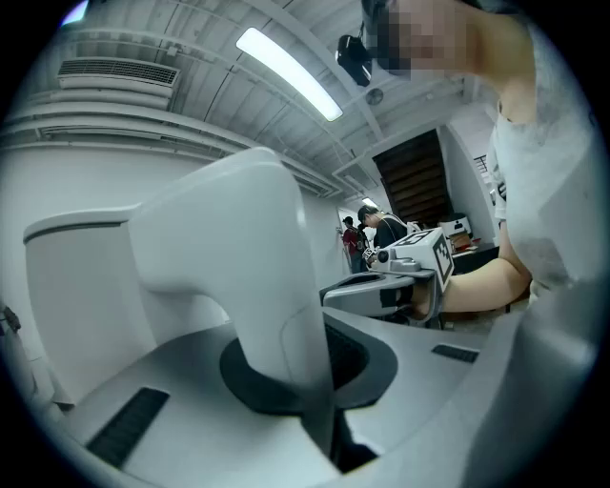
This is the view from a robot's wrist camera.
As for pixel (352, 122) and pixel (368, 180), the farther away is pixel (368, 180).
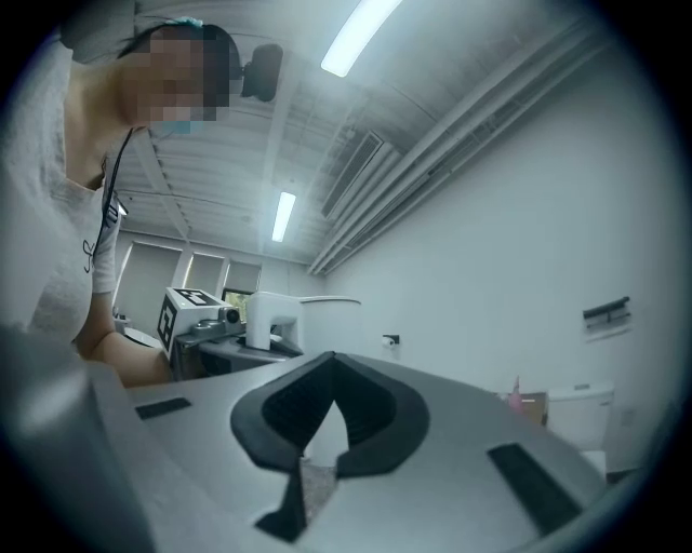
As for pixel (269, 238) and pixel (292, 158), the farther away is pixel (269, 238).
